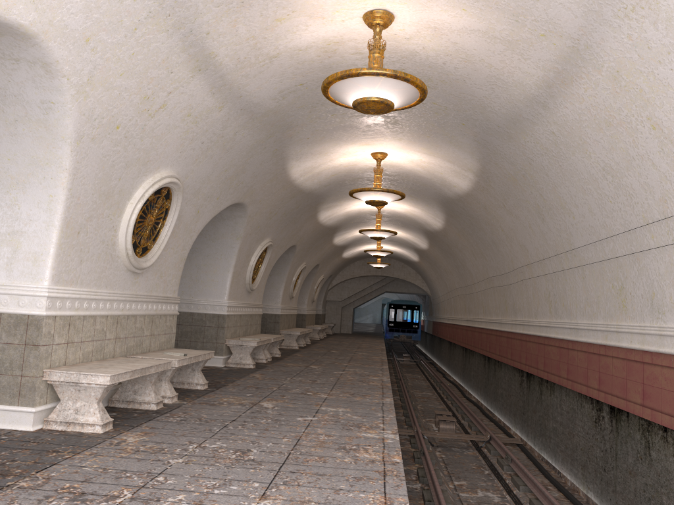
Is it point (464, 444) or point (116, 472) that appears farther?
point (464, 444)

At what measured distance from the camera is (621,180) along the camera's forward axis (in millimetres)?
5765

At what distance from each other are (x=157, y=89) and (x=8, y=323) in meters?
2.46

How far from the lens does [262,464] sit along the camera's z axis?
4.34 meters

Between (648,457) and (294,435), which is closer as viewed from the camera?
(294,435)

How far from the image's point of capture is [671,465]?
547 cm

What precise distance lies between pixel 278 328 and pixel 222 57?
1201 cm

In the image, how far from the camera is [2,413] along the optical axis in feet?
16.3

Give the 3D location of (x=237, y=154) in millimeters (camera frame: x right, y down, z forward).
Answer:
(-1359, -1341, 7954)

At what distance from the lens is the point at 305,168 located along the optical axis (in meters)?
10.3

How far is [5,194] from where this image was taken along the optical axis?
508cm

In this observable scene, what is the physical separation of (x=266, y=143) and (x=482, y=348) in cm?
938

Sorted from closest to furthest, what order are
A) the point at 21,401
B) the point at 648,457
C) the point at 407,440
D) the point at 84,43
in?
the point at 84,43 < the point at 21,401 < the point at 648,457 < the point at 407,440

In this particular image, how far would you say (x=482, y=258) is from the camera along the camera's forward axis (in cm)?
1368

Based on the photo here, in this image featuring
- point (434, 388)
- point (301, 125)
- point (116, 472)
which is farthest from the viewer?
point (434, 388)

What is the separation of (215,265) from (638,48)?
8304 millimetres

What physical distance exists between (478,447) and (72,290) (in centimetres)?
767

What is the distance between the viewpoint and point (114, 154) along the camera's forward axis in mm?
5487

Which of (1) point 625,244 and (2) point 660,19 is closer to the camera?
(2) point 660,19

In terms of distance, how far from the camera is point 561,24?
4.76m

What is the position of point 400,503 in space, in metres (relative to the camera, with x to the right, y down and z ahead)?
(0.40, 1.57, 3.65)

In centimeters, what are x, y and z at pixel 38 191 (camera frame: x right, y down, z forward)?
(-258, -53, 504)

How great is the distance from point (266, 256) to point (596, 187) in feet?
26.6
